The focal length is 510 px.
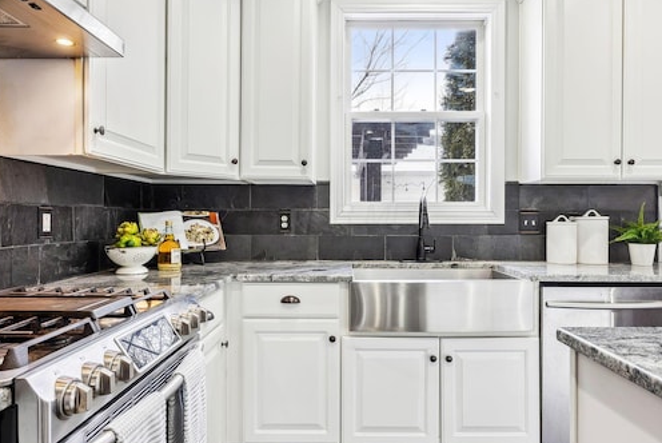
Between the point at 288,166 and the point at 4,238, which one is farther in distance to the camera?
the point at 288,166

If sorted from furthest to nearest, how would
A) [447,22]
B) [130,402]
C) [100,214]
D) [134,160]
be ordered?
1. [447,22]
2. [100,214]
3. [134,160]
4. [130,402]

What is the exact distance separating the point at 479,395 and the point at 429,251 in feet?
2.93

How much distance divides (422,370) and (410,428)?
28cm

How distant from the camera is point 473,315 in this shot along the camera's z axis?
7.52ft

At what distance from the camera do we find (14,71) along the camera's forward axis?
1723 mm

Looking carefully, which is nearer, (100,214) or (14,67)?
(14,67)

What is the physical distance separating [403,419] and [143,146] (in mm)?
1650

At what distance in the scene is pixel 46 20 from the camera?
136cm

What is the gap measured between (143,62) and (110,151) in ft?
1.62

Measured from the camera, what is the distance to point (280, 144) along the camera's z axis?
105 inches

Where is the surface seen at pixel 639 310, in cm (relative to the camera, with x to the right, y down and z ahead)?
(137, 39, 225)

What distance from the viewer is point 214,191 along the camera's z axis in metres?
2.99

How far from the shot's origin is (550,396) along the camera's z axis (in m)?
2.31

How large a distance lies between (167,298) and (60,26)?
0.85 m

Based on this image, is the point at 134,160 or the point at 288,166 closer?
the point at 134,160

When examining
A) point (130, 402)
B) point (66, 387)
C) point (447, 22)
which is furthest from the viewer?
point (447, 22)

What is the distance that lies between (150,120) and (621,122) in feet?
7.57

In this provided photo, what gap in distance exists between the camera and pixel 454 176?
309cm

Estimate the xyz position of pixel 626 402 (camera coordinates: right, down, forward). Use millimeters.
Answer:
(513, 314, 884)

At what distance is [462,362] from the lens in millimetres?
2312

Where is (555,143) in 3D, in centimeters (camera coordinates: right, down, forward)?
(117, -41, 264)

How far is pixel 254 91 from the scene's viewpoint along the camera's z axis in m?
2.64
